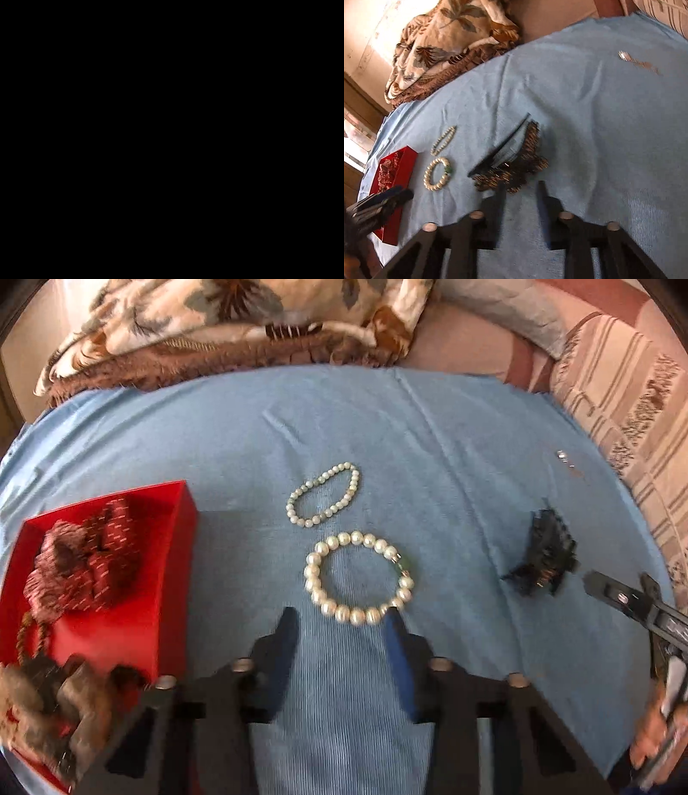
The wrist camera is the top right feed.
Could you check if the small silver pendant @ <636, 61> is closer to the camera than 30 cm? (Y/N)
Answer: Y.
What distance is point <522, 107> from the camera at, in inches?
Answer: About 9.1 in.
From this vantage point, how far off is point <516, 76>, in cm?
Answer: About 29.4 cm.
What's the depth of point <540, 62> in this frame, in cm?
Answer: About 28.3 cm.
